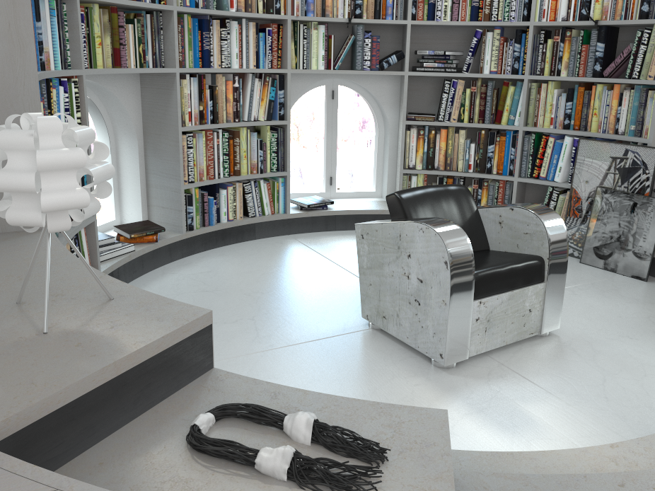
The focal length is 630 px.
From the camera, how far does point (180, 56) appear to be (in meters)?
4.13

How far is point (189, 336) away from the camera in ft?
5.45

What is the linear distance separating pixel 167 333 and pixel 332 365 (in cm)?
144

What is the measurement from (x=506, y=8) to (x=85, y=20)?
9.67 feet

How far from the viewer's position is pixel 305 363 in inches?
115

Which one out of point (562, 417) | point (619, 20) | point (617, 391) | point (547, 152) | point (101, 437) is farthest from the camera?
point (547, 152)

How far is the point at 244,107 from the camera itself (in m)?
4.60

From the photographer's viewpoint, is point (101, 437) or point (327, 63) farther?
point (327, 63)

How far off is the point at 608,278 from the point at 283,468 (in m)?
3.47

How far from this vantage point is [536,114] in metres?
4.71

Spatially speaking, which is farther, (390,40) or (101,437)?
(390,40)

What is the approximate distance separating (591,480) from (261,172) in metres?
3.55

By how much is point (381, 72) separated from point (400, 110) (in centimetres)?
41

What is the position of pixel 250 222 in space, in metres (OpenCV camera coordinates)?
(-0.59, -0.18, 4.79)

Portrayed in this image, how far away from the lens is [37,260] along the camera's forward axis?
2114 mm

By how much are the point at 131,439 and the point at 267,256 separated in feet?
9.97

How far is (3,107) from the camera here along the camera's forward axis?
2.31 meters

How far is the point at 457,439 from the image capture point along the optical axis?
7.76 feet

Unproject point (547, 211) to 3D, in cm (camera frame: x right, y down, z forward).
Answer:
(112, -17, 317)

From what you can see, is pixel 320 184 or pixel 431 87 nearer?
pixel 431 87

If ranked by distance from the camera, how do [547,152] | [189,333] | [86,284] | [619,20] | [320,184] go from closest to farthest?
[189,333] < [86,284] < [619,20] < [547,152] < [320,184]

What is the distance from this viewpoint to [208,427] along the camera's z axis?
1.48m

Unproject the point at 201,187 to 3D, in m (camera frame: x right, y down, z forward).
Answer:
(-0.94, -0.43, 4.69)
